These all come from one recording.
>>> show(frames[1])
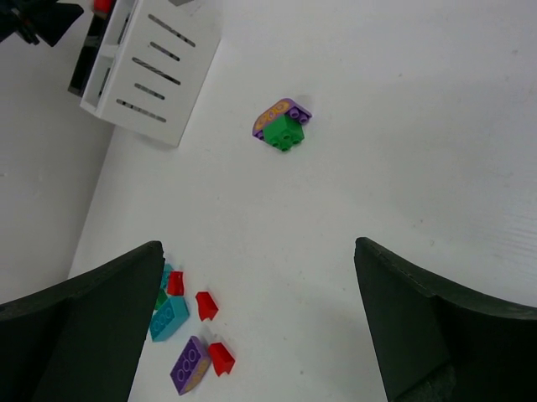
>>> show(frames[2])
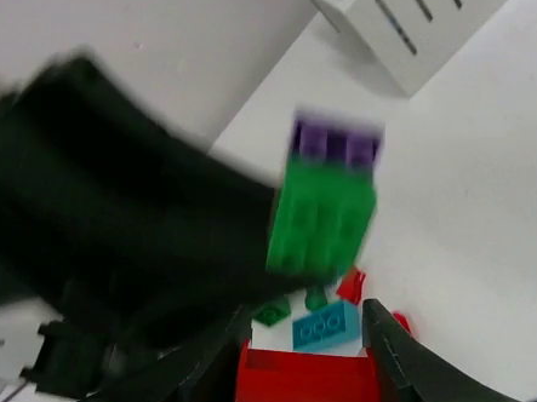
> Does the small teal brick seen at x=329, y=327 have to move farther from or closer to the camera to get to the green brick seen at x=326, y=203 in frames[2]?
closer
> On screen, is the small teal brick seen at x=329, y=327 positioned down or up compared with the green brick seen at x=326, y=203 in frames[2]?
down
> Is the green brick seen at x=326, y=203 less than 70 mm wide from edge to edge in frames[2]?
Yep
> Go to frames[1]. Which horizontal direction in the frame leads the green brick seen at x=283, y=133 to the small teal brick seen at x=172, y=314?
left
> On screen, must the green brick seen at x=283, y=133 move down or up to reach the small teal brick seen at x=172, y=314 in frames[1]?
down
